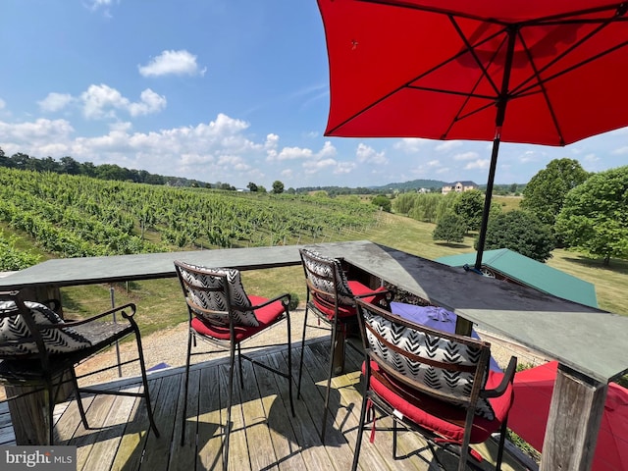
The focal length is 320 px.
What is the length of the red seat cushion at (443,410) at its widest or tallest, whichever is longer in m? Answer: 0.51m
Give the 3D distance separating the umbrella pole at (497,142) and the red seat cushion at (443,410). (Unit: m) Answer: 1.39m
